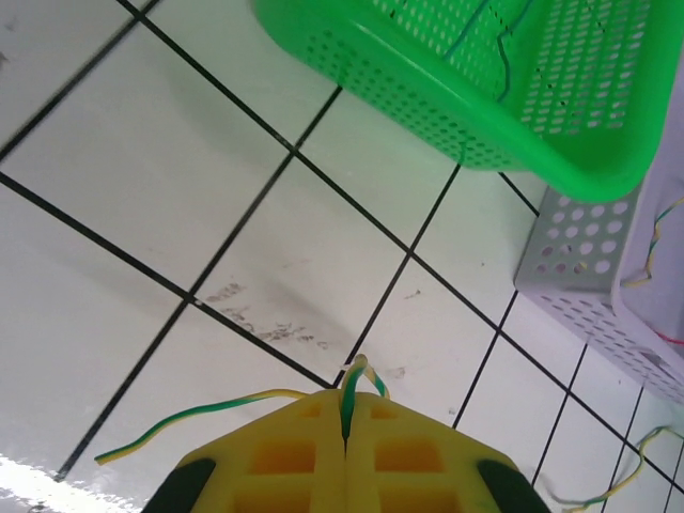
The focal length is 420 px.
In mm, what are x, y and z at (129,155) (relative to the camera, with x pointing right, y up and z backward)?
(-102, 50, -203)

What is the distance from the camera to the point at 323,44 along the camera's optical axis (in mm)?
202

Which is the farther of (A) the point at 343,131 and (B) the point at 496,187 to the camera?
(B) the point at 496,187

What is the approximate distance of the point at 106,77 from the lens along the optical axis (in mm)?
199

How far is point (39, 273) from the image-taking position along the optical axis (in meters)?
0.185

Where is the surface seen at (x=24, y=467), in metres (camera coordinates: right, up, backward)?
(-0.136, -0.090, -0.181)

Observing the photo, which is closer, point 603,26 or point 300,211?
point 300,211

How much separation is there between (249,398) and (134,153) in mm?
138

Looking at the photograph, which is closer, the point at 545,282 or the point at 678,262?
the point at 545,282

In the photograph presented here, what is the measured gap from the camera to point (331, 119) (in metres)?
0.254

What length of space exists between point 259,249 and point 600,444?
351 millimetres

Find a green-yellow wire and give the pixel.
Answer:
(192, 412)

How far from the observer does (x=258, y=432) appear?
7.3 centimetres

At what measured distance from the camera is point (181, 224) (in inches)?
8.39

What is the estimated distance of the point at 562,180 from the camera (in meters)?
0.204

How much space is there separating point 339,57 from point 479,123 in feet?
0.253

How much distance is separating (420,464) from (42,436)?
188 mm

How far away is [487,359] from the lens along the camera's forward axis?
309 millimetres
